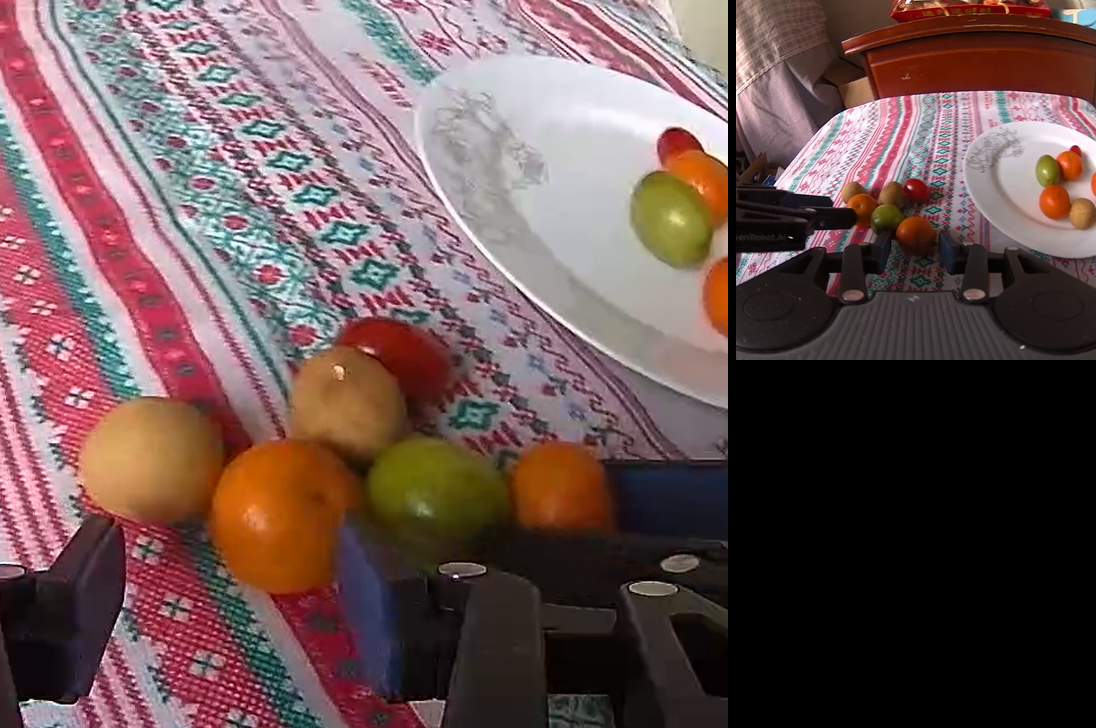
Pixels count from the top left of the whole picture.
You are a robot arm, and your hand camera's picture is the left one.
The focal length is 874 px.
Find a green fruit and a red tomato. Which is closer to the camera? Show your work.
Green fruit: at (436, 484), depth ≈ 17.8 cm
Red tomato: at (398, 354), depth ≈ 21.6 cm
Compare the depths: 17.8 < 21.6
Closer to the camera: green fruit
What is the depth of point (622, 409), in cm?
23.1
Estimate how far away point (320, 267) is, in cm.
25.2
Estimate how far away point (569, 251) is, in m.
0.276
